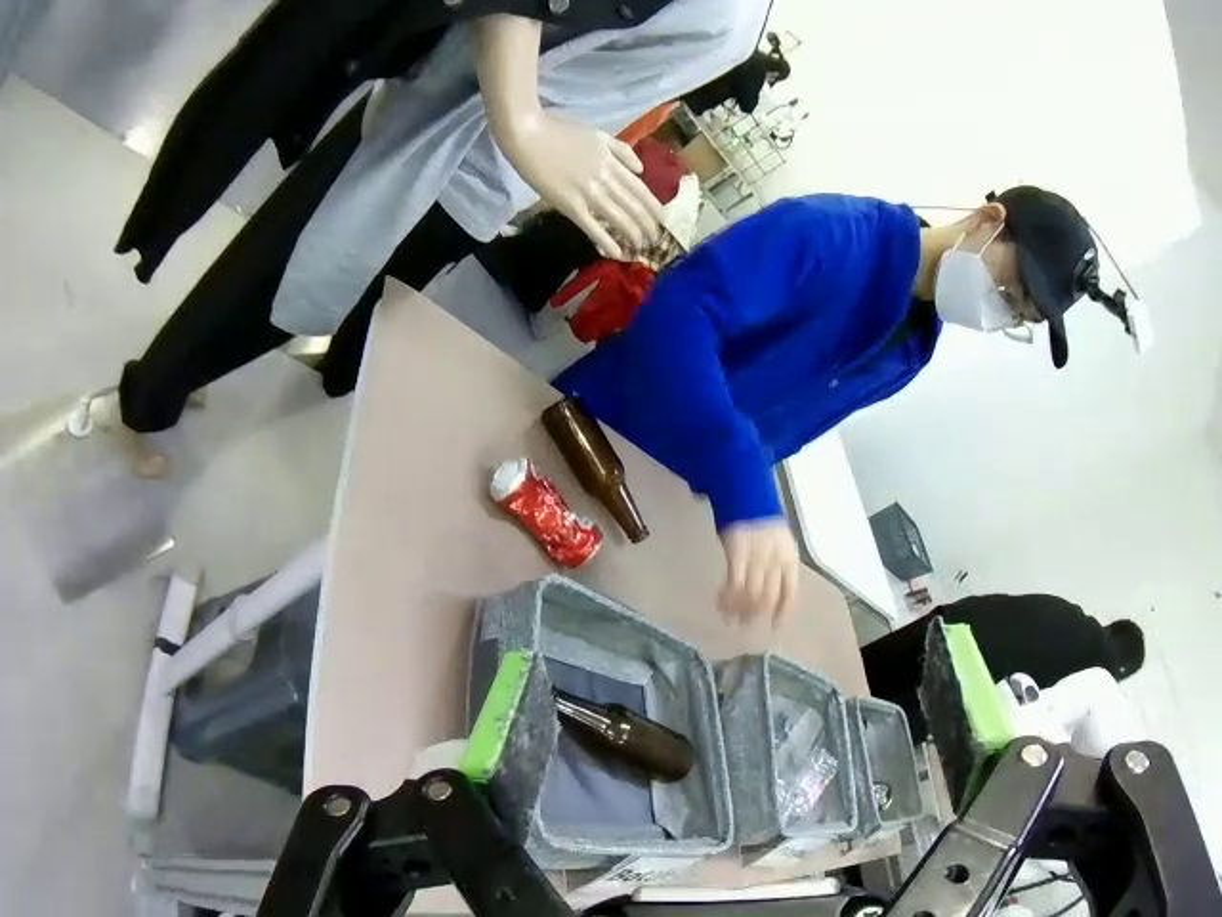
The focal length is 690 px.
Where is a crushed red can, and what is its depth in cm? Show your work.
Location: (569, 539)
Edge pixels: (499, 467), (589, 557)
Span in pixels = √((589 − 499)² + (557 − 467)²) = 127 px
Physical span ≈ 12.7 cm
Depth = focal length × physical span ÷ span in pixels = 690 × 12.7 ÷ 127 = 69.0 cm
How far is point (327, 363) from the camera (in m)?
1.615
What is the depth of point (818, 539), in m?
1.547
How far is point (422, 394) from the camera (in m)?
0.658
